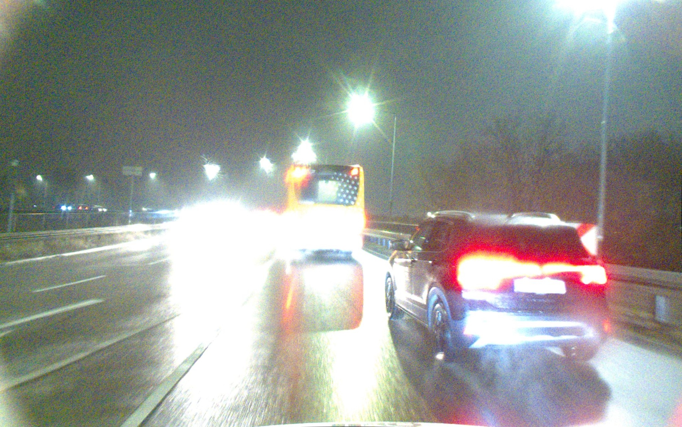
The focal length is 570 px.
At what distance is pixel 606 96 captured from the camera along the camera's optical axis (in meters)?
15.2

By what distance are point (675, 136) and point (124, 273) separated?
1651 inches

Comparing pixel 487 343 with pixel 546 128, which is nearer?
pixel 487 343

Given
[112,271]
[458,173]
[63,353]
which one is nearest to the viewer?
[63,353]

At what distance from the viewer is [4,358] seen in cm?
614

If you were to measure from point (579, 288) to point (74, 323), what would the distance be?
6.73 metres

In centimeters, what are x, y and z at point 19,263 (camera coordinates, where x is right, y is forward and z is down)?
(-954, 1670, 147)

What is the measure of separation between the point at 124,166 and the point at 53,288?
17.7m

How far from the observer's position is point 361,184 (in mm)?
18670

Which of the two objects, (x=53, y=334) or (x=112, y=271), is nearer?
(x=53, y=334)

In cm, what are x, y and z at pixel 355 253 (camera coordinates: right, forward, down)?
(30, 1863, 134)

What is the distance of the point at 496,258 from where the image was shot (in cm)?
521

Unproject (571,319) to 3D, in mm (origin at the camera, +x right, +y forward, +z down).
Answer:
(1997, 5100, 923)

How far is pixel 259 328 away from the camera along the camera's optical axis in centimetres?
788

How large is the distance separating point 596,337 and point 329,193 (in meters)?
14.1

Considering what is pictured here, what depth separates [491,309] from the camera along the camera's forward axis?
5107 millimetres

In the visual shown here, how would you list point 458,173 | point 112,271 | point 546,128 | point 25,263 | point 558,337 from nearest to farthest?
1. point 558,337
2. point 112,271
3. point 25,263
4. point 458,173
5. point 546,128

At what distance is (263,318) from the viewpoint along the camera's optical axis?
8.66 meters

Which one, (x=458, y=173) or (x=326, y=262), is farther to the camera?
(x=458, y=173)

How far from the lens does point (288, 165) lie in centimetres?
1848

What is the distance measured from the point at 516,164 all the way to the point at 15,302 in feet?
105

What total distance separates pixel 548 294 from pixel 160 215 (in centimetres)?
4519

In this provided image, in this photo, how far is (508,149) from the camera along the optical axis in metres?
36.7
